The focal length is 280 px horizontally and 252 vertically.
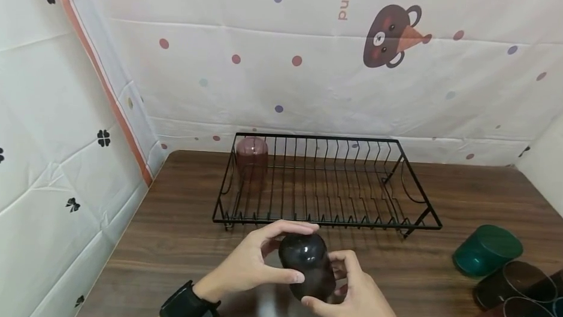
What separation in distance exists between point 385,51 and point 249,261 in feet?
1.604

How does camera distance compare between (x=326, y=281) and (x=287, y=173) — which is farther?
(x=287, y=173)

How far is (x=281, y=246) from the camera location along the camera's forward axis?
39.1cm

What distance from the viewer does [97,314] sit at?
44.3 cm

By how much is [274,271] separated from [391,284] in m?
0.277

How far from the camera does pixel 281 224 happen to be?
15.33 inches

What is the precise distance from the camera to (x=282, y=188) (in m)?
0.660

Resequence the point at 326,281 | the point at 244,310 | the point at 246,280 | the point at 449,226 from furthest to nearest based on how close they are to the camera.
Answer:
the point at 449,226
the point at 244,310
the point at 326,281
the point at 246,280

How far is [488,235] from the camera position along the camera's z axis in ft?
1.583

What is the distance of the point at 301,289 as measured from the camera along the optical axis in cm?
40.3

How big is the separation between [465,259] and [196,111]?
2.228 feet

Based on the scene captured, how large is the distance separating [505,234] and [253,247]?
0.441 m

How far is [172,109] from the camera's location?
0.681 meters

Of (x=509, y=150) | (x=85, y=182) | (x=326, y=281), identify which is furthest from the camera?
(x=509, y=150)

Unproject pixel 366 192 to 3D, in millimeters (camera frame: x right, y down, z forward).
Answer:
(198, 90, 645)

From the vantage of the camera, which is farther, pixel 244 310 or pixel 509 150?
pixel 509 150

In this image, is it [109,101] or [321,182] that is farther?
[321,182]

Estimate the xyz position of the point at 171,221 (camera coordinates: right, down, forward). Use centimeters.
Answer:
(-24.0, 15.4, 59.7)

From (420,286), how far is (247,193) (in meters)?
0.401

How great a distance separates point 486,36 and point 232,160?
569mm

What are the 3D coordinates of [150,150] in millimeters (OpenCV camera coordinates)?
(-350, -23, 747)

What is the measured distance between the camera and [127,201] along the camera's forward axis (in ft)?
2.200

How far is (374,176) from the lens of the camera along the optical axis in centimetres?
67.7
